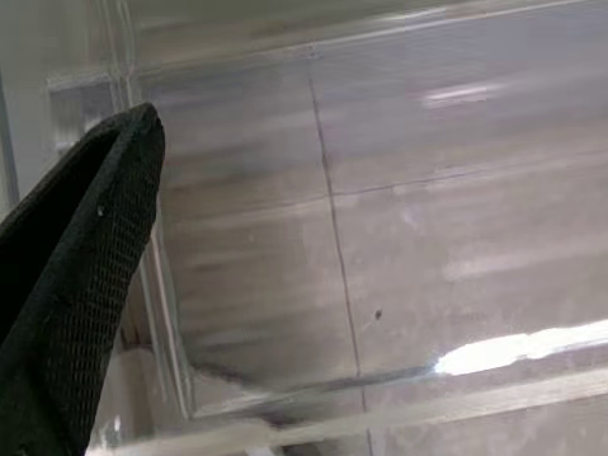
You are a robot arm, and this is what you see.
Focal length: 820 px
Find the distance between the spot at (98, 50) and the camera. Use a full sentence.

The estimated depth of the spot at (98, 50) from the camera is 31.4 cm.

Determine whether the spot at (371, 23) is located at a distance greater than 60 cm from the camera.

nope

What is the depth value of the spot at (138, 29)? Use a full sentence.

The spot at (138, 29) appears at a camera distance of 31.5 cm.

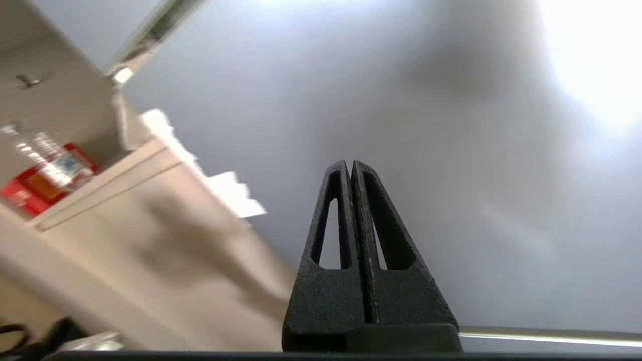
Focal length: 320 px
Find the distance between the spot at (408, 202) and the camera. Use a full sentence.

The estimated depth of the spot at (408, 202) from the camera is 28.4 cm.

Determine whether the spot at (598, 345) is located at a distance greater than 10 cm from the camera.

yep

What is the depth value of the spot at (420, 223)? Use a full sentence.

The spot at (420, 223) appears at a camera distance of 29.6 cm.

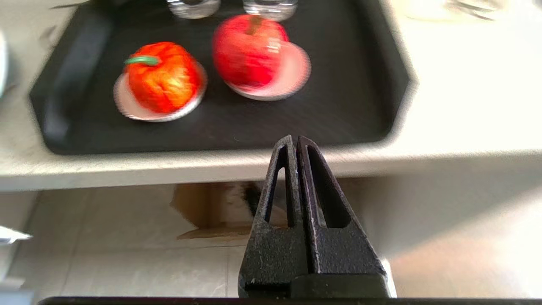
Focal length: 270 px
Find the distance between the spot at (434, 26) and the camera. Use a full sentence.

The estimated depth of the spot at (434, 26) from the camera is 42.3 cm.

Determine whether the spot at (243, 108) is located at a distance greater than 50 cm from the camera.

nope

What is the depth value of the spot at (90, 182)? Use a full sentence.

The spot at (90, 182) appears at a camera distance of 31.5 cm.

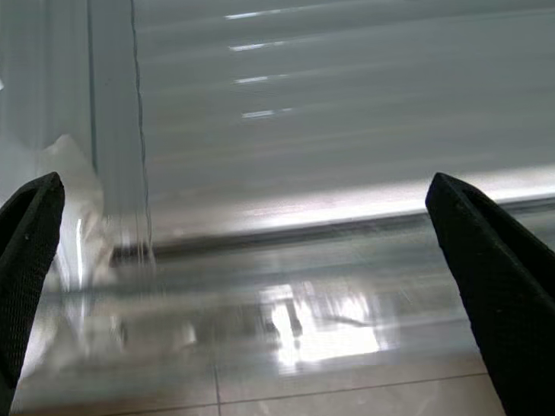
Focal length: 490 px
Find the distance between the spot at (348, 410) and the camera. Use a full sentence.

The estimated depth of the spot at (348, 410) from the camera is 102.1 cm.

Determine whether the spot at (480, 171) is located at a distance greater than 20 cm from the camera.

yep

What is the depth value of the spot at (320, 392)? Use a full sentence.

The spot at (320, 392) appears at a camera distance of 102.8 cm.

